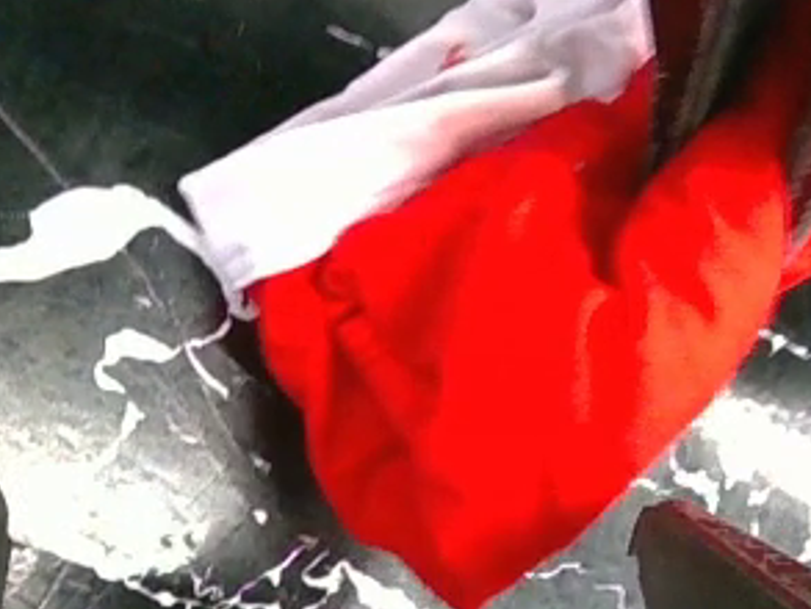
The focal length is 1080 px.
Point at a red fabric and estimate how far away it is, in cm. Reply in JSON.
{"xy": [507, 339], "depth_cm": 14.9}
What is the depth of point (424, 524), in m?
0.151
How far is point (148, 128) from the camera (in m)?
0.175
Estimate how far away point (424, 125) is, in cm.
16.7
